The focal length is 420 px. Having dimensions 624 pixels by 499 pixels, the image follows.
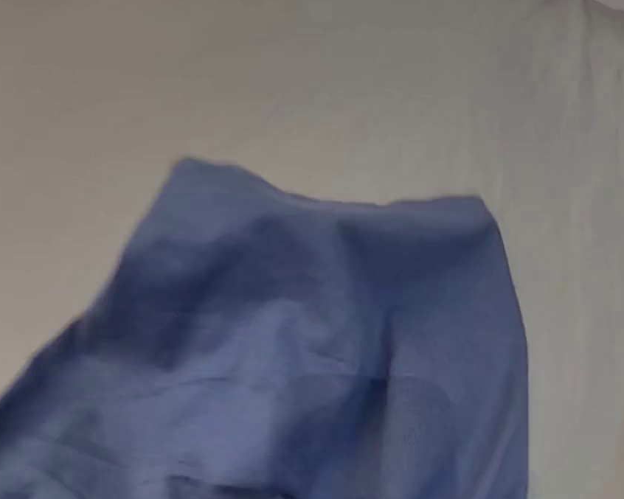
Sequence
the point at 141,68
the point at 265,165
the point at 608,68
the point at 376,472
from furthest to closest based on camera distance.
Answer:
the point at 608,68
the point at 141,68
the point at 265,165
the point at 376,472

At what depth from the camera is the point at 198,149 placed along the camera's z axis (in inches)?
8.35

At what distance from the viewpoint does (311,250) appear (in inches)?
6.24

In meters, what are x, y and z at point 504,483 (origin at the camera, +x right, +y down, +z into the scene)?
(0.060, 0.071, 0.106)

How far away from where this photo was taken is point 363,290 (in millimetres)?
150

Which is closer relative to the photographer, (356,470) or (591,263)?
(356,470)

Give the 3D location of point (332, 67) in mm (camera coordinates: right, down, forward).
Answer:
(10, -125, 275)

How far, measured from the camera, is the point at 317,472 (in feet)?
0.364

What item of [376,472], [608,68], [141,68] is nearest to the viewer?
[376,472]

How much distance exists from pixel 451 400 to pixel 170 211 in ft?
0.446

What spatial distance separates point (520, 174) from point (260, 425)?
186 mm

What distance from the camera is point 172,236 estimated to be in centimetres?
16.4

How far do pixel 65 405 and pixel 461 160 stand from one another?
0.211 metres

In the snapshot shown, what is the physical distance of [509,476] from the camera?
10.7 cm

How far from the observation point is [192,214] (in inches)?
6.86

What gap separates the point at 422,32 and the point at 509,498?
1.178ft

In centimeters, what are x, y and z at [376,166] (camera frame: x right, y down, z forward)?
(3.0, -4.1, 20.5)

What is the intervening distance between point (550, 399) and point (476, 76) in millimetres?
247

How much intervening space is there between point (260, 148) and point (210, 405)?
133mm

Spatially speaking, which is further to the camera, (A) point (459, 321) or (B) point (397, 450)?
(A) point (459, 321)

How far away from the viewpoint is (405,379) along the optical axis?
0.127 meters

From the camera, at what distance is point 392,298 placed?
0.150 m

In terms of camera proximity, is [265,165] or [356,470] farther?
[265,165]
